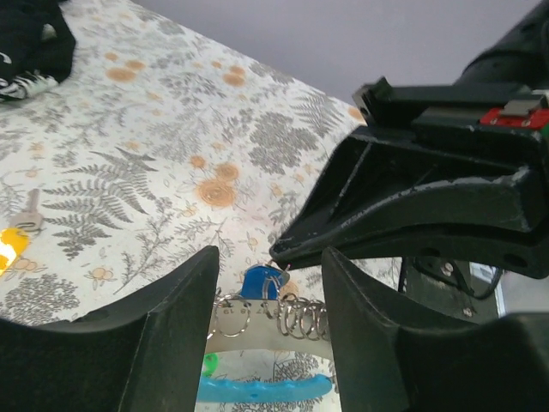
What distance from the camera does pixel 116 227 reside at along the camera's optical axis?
322mm

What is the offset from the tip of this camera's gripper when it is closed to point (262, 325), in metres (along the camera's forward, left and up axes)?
(0.049, 0.004, -0.050)

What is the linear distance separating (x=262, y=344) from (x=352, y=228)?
99mm

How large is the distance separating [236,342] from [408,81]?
2.031 ft

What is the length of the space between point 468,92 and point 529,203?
47mm

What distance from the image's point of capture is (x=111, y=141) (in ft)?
1.302

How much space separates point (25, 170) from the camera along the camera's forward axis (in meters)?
0.334

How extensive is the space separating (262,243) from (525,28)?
27.5cm

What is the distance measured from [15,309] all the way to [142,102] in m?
0.311

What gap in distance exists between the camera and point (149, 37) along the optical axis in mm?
595

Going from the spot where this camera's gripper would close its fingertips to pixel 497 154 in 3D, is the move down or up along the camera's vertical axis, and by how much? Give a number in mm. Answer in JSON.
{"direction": "up", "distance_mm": 37}

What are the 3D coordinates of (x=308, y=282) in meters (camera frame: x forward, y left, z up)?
(0.343, -0.033, -0.075)

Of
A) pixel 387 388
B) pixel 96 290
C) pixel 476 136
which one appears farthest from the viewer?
pixel 96 290

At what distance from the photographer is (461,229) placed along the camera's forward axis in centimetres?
12.9

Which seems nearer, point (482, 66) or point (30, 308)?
point (482, 66)

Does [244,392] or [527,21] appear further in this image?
[244,392]

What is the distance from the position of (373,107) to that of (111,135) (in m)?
0.347

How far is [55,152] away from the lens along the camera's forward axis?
0.361 meters

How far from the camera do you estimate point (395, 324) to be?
0.217 ft

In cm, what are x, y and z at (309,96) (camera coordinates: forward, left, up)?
(62.0, -6.1, 21.1)

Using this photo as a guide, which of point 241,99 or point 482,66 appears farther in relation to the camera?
point 241,99

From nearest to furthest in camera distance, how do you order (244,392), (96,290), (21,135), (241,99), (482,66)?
(482,66)
(244,392)
(96,290)
(21,135)
(241,99)

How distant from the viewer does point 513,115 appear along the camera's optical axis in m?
0.103

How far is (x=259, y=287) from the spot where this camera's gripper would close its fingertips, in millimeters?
51

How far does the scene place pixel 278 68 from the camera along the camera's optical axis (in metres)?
0.696

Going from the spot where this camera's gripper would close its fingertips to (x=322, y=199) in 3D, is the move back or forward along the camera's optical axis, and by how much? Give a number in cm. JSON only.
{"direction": "forward", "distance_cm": 3.5}

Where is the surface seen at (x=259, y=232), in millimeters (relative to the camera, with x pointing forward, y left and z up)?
(370, 19, -24)
